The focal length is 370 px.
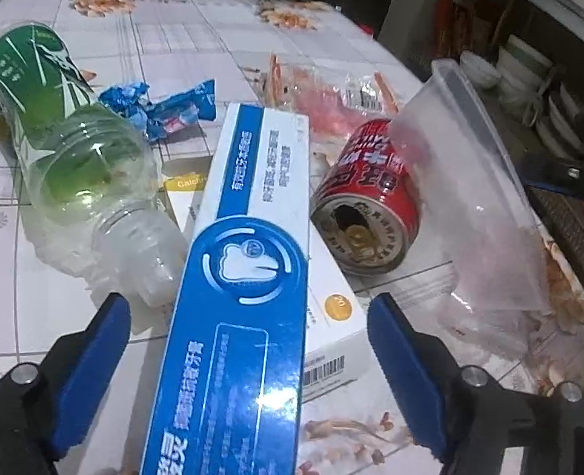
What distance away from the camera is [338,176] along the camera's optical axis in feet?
0.662

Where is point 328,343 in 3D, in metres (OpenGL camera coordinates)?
(0.017, -0.047, -0.161)

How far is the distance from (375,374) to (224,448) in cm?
11.6

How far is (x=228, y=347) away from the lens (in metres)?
0.115

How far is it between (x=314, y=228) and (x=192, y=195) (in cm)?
6.6

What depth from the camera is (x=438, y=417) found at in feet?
0.226

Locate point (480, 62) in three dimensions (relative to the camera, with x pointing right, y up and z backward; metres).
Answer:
(0.514, 0.440, -0.816)

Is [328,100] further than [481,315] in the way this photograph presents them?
Yes

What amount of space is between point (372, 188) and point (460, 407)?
133mm

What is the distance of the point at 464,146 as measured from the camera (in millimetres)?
163

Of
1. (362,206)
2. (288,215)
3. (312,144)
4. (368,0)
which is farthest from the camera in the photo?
(368,0)

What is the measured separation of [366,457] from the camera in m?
0.161

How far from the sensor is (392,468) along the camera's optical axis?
160 mm

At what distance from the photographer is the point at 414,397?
81mm

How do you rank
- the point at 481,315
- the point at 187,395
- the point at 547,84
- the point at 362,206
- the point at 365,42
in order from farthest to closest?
the point at 547,84 → the point at 365,42 → the point at 481,315 → the point at 362,206 → the point at 187,395

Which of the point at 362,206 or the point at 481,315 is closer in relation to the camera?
the point at 362,206

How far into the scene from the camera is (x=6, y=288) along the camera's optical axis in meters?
0.149

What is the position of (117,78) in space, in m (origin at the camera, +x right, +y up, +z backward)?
(-0.152, 0.139, -0.281)

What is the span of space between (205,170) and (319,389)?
0.133 metres

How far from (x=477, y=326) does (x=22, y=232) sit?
0.960 feet

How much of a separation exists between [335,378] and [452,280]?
129 millimetres

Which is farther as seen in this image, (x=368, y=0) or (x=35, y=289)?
(x=368, y=0)

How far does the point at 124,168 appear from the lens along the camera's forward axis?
0.529ft
